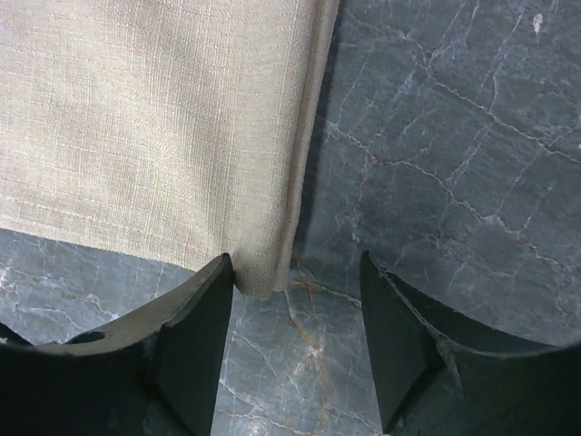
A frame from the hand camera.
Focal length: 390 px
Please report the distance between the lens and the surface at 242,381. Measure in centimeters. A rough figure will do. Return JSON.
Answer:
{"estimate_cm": 17}
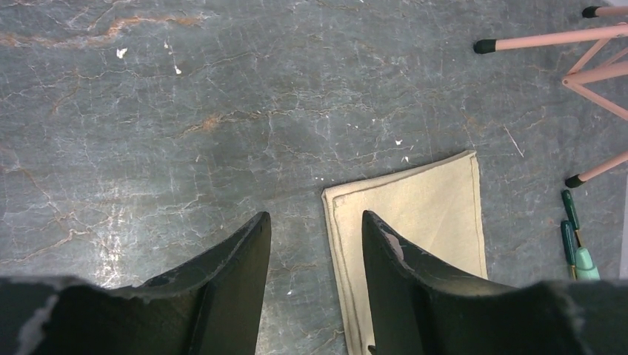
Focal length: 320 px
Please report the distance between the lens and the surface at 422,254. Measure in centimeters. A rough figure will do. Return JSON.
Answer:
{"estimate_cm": 10}
